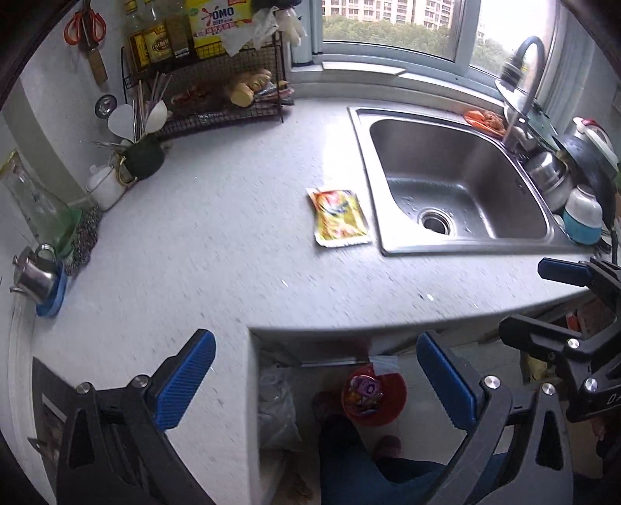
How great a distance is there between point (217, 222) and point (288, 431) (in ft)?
2.322

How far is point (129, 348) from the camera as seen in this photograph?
0.212m

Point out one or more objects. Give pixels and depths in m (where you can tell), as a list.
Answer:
- steel sink (458,187): 0.574 m
- pale speckled desk (217,249): 0.279 m
- yellow snack packet (339,216): 0.293 m
- black wire rack (217,97)
- red bin (375,396): 0.755 m

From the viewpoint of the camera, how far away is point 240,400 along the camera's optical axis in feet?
0.637

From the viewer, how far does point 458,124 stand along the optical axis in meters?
0.450

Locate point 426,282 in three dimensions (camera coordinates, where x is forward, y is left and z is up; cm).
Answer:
(24.9, -12.8, -2.4)

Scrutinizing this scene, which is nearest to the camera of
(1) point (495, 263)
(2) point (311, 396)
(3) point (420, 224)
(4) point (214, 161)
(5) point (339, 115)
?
(1) point (495, 263)

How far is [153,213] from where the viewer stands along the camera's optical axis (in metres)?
0.316

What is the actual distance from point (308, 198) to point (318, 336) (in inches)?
7.15

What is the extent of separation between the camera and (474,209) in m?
0.540

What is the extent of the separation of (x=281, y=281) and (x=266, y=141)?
28.5cm

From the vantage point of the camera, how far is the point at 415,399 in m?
0.781

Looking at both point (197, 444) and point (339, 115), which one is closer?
point (197, 444)

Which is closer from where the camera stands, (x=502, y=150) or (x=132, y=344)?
(x=132, y=344)

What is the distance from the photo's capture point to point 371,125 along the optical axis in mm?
435

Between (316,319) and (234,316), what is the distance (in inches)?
3.41

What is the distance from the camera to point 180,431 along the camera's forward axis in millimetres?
171

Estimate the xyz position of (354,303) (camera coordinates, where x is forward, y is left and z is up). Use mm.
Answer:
(241, -43, -44)
